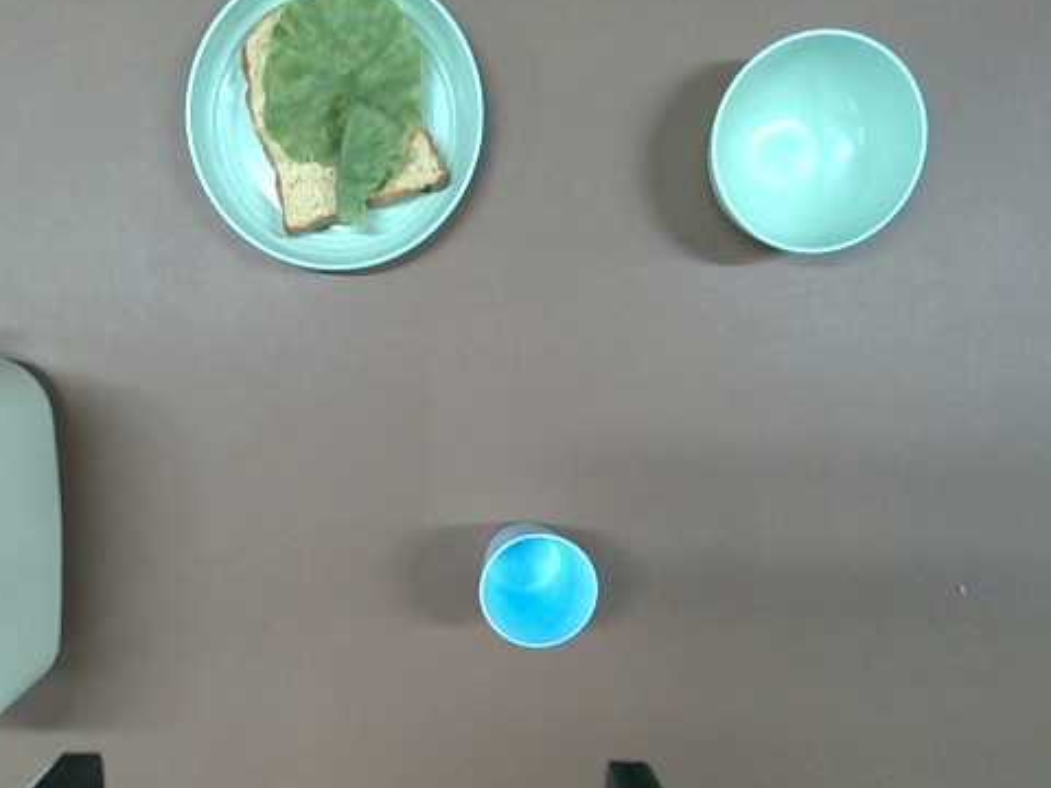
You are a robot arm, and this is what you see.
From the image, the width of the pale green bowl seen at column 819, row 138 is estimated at thirteen centimetres.
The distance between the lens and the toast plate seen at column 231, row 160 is fifty-eight centimetres.
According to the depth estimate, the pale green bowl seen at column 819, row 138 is fifty-seven centimetres from the camera.
